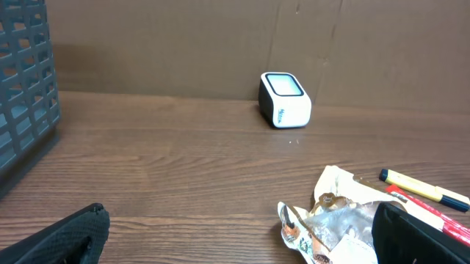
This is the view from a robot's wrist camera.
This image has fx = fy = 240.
Is the fingertip distance to the white barcode scanner shorter than 80 centimetres?
Yep
